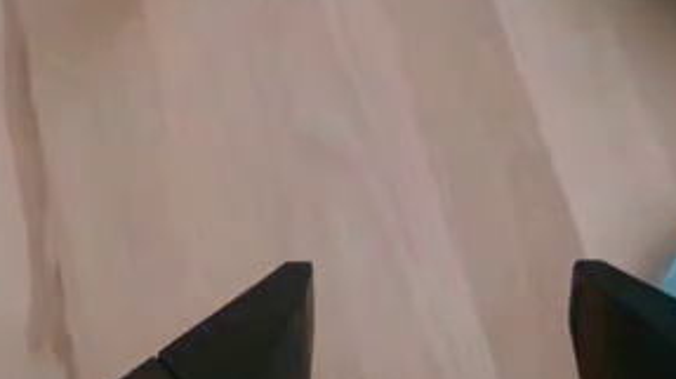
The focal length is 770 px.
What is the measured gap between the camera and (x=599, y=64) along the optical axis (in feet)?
1.002

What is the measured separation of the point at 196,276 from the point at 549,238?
13.1cm

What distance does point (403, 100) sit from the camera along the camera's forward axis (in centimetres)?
29.7

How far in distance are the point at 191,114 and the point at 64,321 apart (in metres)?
0.087

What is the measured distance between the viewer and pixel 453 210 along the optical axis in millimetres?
287

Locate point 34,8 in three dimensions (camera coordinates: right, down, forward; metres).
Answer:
(-0.120, -0.072, 0.302)

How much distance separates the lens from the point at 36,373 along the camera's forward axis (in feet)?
0.870

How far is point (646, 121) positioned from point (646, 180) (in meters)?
0.025

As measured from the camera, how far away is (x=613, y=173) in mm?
294

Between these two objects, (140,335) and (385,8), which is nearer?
(140,335)

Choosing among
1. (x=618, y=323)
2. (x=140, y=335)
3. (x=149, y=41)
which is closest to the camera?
(x=618, y=323)

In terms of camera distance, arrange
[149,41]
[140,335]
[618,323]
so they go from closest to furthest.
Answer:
[618,323]
[140,335]
[149,41]

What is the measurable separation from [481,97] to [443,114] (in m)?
0.017

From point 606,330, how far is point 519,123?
0.212m

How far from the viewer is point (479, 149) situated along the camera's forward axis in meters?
0.293

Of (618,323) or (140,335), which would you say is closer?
(618,323)

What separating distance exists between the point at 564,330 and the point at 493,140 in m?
0.076

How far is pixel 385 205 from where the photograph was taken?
0.286 meters

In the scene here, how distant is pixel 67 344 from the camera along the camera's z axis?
0.268m

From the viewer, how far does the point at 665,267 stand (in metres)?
0.285

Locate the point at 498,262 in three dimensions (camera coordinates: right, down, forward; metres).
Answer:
(0.060, 0.027, 0.282)

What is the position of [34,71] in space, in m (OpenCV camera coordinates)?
(-0.116, -0.045, 0.294)

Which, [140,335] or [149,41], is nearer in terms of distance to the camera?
[140,335]
